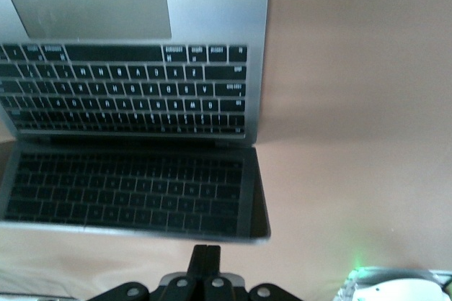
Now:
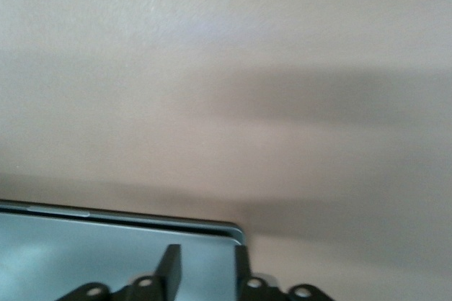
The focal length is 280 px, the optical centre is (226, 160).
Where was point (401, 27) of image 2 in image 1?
out of view
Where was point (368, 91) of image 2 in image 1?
out of view
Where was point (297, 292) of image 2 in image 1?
on the gripper
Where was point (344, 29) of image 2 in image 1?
out of view
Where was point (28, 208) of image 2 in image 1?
out of view
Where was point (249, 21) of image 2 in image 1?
out of view
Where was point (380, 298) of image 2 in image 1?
[404, 9]
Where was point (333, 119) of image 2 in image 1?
out of view
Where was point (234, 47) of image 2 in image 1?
out of view
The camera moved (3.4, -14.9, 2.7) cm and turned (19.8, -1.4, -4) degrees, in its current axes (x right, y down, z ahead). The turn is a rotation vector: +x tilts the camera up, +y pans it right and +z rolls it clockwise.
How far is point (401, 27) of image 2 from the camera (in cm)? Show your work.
Same point in image 1: out of view, so can't triangulate
Estimated depth: about 16.2 cm
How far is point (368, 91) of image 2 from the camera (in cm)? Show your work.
Same point in image 1: out of view, so can't triangulate
Estimated depth: about 17.7 cm
